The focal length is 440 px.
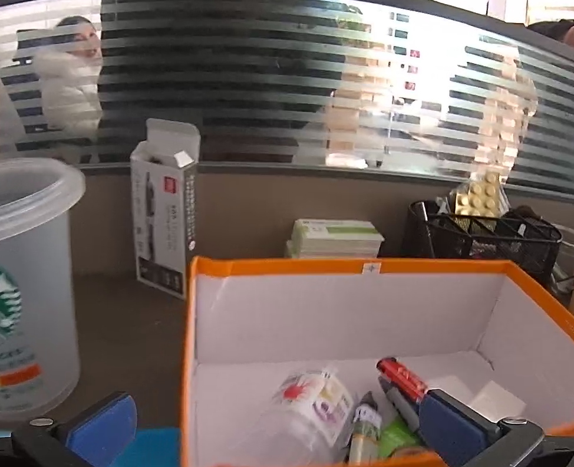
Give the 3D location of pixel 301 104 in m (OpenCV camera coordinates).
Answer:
(0.016, -0.145, 0.477)

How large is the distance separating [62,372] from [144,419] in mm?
76

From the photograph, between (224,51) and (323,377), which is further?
(224,51)

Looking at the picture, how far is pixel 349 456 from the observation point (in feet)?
0.82

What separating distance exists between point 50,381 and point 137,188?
224mm

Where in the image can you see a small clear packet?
[307,411]

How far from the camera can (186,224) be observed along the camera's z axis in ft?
1.42

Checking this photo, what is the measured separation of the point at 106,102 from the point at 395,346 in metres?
0.39

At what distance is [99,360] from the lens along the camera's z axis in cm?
36.1

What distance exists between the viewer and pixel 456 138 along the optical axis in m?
0.52

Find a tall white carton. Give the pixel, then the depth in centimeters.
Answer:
(164, 217), 43.6 centimeters

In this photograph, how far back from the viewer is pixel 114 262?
1.653 ft

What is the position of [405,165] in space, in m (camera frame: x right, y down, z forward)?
(0.145, -0.085, 0.524)

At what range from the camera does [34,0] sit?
1.235ft

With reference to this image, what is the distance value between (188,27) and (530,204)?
1.640ft

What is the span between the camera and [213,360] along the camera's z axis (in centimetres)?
36.4

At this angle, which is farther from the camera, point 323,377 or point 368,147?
point 368,147

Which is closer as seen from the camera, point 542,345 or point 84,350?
point 542,345

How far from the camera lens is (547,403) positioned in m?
0.30
